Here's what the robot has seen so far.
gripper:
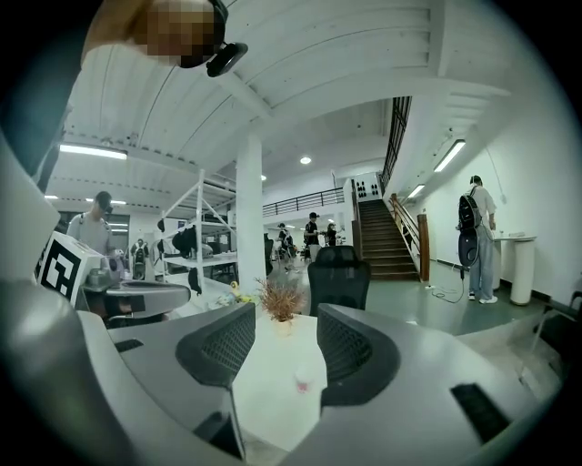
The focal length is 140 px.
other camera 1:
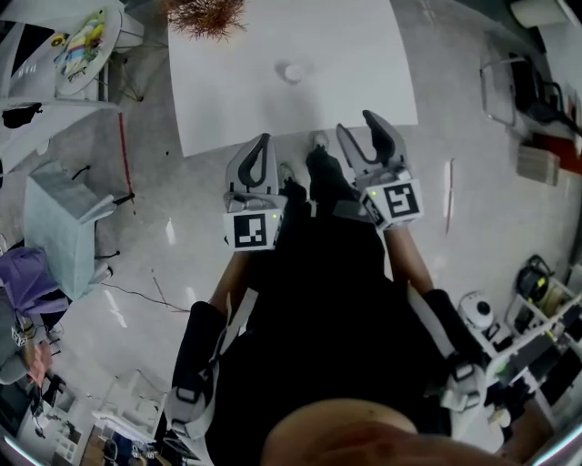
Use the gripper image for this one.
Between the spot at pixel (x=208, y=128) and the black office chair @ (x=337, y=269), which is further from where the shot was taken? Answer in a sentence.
Seen from the camera, of the black office chair @ (x=337, y=269) and the spot at pixel (x=208, y=128) the further one is the spot at pixel (x=208, y=128).
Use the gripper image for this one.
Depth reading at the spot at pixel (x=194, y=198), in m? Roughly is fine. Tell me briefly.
The depth of the spot at pixel (x=194, y=198) is 1.5 meters.
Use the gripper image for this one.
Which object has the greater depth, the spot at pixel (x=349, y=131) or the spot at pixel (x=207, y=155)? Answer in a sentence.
Between the spot at pixel (x=349, y=131) and the spot at pixel (x=207, y=155), the object deeper in the scene is the spot at pixel (x=349, y=131).
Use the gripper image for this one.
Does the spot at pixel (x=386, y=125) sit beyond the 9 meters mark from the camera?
No.
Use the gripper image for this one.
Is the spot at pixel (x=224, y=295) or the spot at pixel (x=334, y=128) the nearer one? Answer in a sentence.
Of the spot at pixel (x=224, y=295) and the spot at pixel (x=334, y=128), the camera is closer to the spot at pixel (x=224, y=295).
